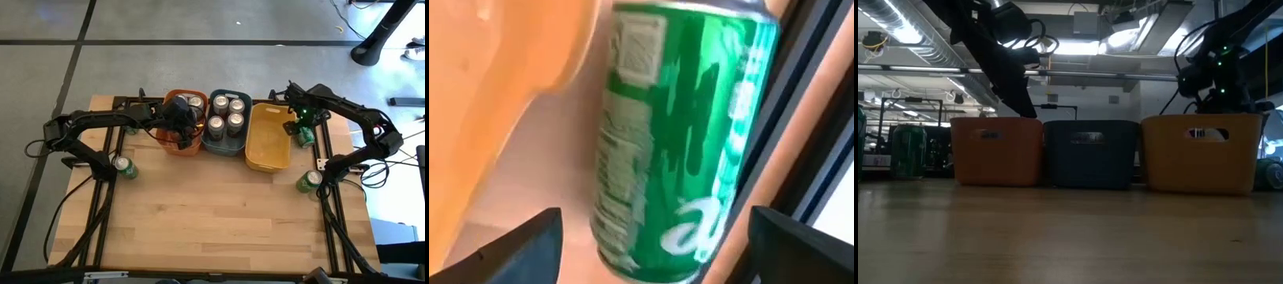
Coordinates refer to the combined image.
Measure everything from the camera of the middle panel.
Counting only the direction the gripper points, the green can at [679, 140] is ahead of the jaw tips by 0.6 in.
